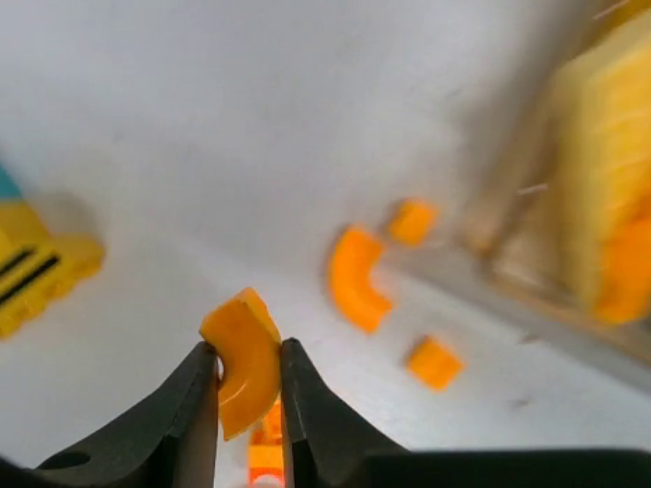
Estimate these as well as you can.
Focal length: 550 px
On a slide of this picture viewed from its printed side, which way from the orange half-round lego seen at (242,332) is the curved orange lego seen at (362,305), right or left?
right
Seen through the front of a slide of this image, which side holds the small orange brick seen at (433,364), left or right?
right
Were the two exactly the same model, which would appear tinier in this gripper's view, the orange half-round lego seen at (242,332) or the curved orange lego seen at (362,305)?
the curved orange lego
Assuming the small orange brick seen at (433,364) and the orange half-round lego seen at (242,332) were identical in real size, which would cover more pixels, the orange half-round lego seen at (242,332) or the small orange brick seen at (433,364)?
the orange half-round lego
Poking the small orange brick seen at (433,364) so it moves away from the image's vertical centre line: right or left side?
left
